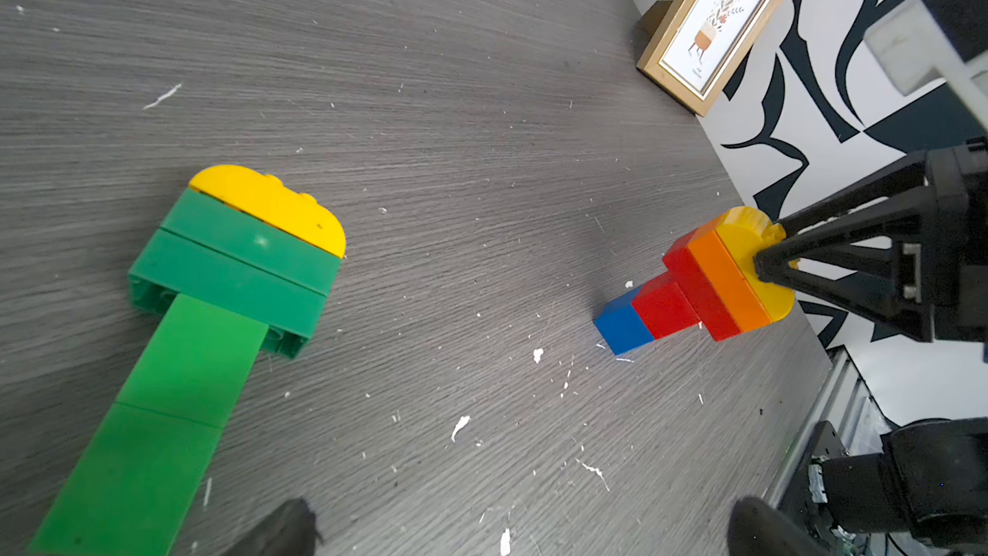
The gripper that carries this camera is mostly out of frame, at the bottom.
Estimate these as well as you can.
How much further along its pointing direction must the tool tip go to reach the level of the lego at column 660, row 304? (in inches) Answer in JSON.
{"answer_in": 8}
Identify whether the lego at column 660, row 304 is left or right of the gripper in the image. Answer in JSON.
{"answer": "right"}
